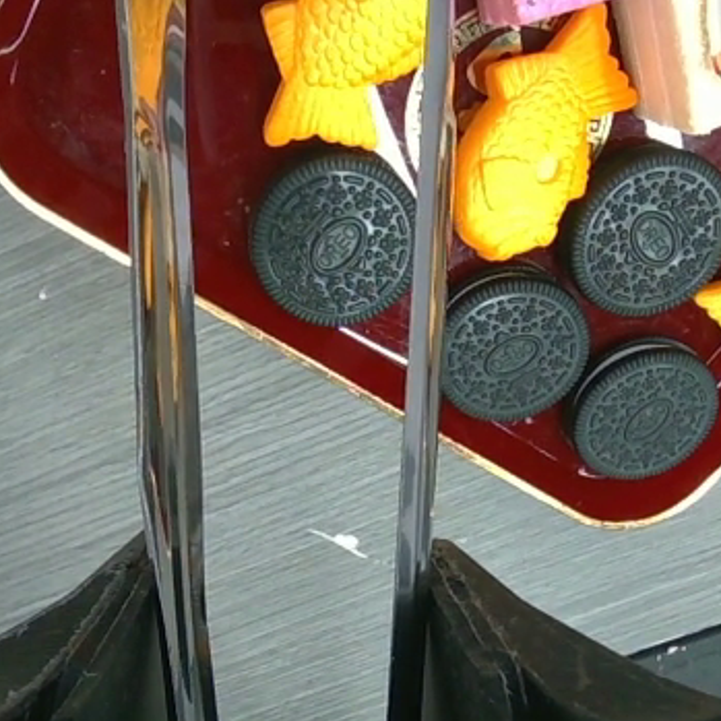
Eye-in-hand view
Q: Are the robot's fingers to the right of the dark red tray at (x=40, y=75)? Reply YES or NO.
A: YES
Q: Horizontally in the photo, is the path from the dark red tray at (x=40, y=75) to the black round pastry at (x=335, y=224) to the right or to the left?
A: right
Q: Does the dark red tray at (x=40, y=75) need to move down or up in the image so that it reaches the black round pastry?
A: down
